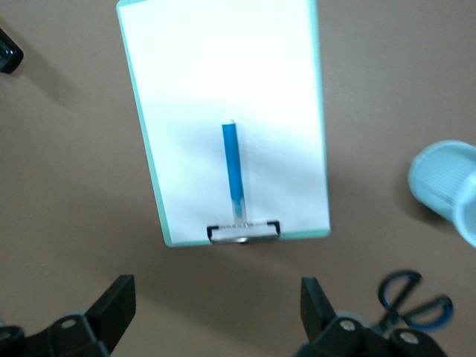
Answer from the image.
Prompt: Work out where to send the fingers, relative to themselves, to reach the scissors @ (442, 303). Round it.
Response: Approximately 11 in to the right, 5 in down and 7 in forward.

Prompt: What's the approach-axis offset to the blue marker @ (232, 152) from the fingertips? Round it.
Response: Around 8 in to go.

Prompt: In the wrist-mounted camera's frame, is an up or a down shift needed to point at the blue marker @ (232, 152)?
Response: I'd say up.

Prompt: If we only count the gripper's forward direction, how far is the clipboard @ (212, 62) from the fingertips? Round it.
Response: 8 in forward.

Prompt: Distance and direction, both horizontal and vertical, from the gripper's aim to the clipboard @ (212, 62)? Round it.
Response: Move 1 in to the left and 7 in up.

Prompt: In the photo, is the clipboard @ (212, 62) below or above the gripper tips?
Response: The clipboard @ (212, 62) appears above the gripper tips in the photo.

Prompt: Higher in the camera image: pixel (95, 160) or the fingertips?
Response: Pixel (95, 160) is higher in the camera image.

